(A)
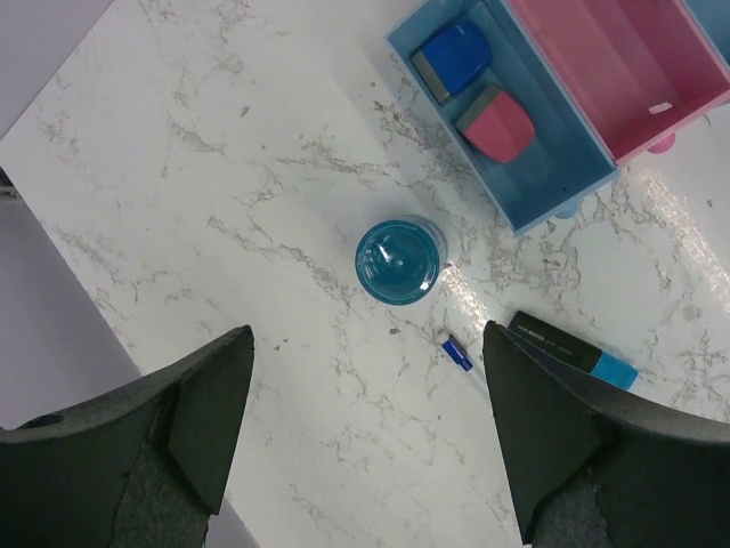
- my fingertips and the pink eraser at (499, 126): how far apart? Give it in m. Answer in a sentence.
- It's 0.250 meters.
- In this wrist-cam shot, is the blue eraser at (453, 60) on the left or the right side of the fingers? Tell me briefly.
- right
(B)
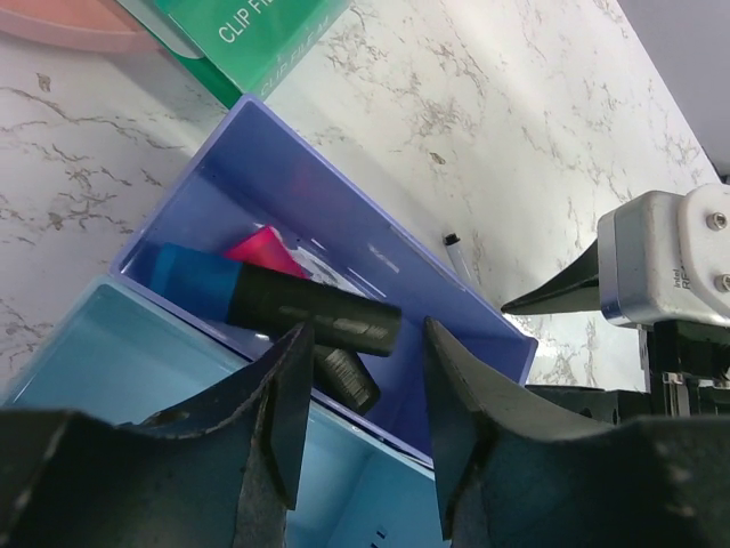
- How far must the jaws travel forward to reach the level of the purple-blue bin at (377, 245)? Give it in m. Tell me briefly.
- The purple-blue bin at (377, 245): 0.055 meters.
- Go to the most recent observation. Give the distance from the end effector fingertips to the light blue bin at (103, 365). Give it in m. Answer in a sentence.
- It measures 0.112 meters.
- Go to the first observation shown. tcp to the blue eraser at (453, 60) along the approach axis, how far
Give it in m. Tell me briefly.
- 0.262 meters ahead.
